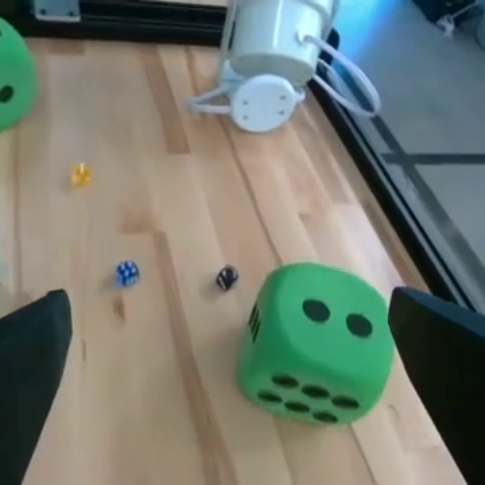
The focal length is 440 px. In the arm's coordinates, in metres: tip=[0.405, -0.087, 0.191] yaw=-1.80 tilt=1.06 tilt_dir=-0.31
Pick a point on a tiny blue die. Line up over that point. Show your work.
Tiny blue die: pixel (127, 268)
Going straight down, the gripper lands at: (170, 484)
Offset right in the image ≈ -0.040 m
Offset up in the image ≈ 0.142 m
Image right, in the arm's axes = (cos(yaw), sin(yaw)) = (cos(-1.80), sin(-1.80)) = (-0.227, -0.974)
Image up, in the arm's axes = (-sin(yaw), cos(yaw)) = (0.974, -0.227)
Move = offset right × image right + offset up × image up = -0.040 × (-0.227, -0.974) + 0.142 × (0.974, -0.227) = (0.147, 0.007) m
New position = tip + move = (0.405, -0.087) + (0.147, 0.007) = (0.552, -0.080) m
Length of the move = √(0.147² + 0.007²) = 0.147 m
Already lined up (within 0.02 m)? 0.147 ≥ 0.02, so no
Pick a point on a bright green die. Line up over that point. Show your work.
Bright green die: pixel (318, 345)
Going straight down, the gripper lands at: (170, 484)
Offset right in the image ≈ 0.075 m
Offset up in the image ≈ 0.058 m
Image right, in the arm's axes = (cos(yaw), sin(yaw)) = (cos(-1.80), sin(-1.80)) = (-0.227, -0.974)
Image up, in the arm's axes = (-sin(yaw), cos(yaw)) = (0.974, -0.227)
Move = offset right × image right + offset up × image up = 0.075 × (-0.227, -0.974) + 0.058 × (0.974, -0.227) = (0.039, -0.086) m
New position = tip + move = (0.405, -0.087) + (0.039, -0.086) = (0.444, -0.173) m
Length of the move = √(0.039² + (-0.086)²) = 0.094 m
Already lined up (within 0.02 m)? 0.094 ≥ 0.02, so no
